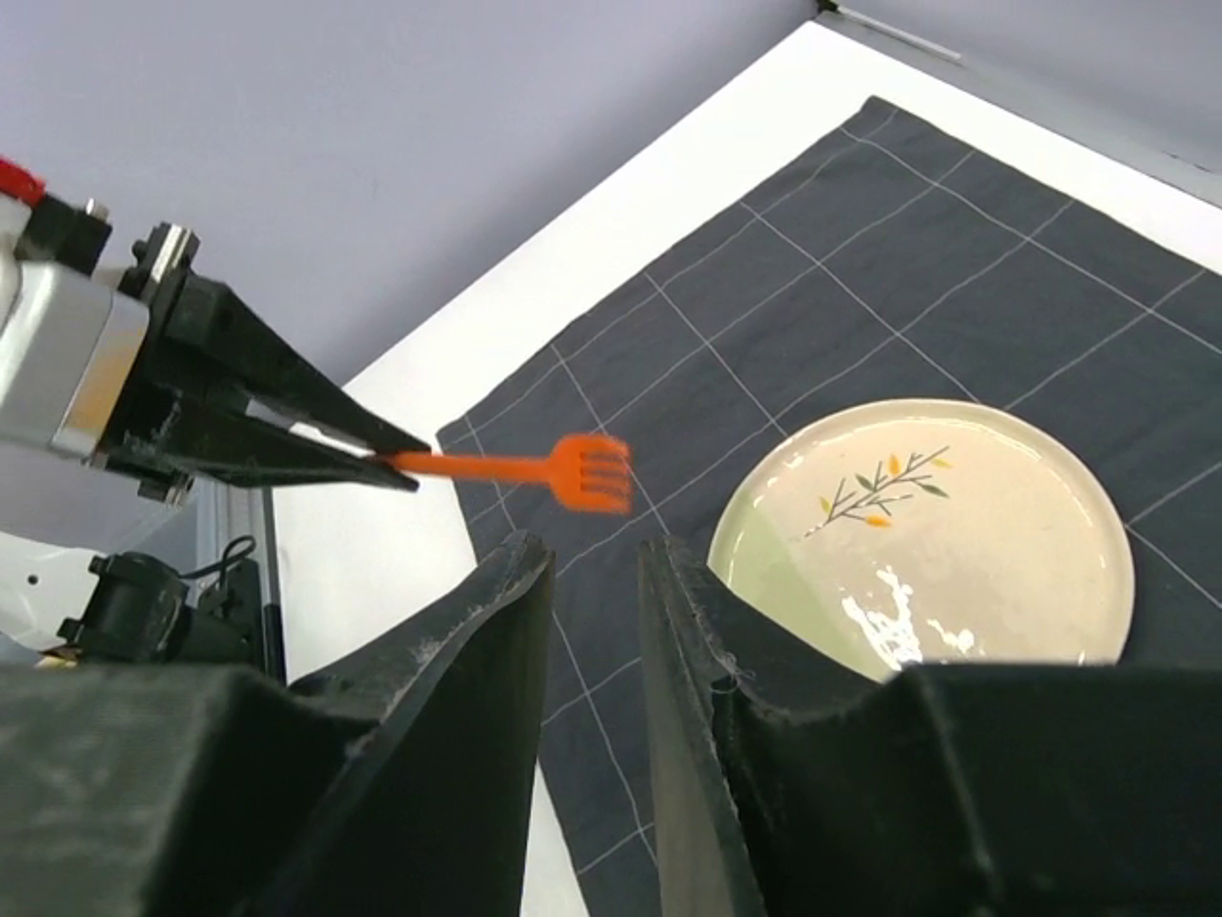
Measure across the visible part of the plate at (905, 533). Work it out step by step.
True size ≈ 20.8 cm
Edges: (710, 553), (1119, 522)
Size in the image = √((1119 - 710)² + (553 - 522)²) = 410 px
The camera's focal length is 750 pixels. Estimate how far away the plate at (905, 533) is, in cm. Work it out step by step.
Distance = focal length × true size / size in the image = 750 × 20.8 / 410 = 38.0 cm
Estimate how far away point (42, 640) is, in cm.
49.7
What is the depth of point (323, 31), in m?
0.621
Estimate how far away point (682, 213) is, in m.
0.650
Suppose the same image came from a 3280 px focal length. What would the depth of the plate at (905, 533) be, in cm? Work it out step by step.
Distance = focal length × true size / size in the image = 3280 × 20.8 / 410 = 166.4 cm
